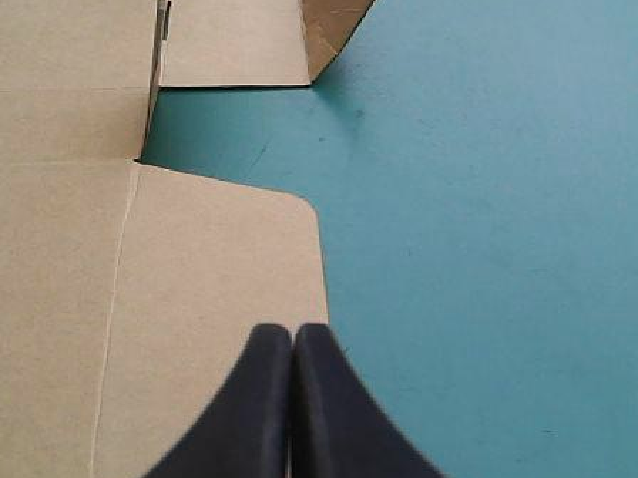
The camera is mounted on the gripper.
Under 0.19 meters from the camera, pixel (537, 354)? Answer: no
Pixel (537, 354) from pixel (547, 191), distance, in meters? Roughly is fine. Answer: Roughly 0.11 meters in a straight line.
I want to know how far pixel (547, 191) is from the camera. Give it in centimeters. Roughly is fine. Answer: 40 centimeters or so.
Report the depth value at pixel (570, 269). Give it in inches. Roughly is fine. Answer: Somewhere near 14 inches.
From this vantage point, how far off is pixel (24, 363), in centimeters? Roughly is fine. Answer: 30 centimeters.
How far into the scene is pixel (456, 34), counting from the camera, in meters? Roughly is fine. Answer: Approximately 0.52 meters.
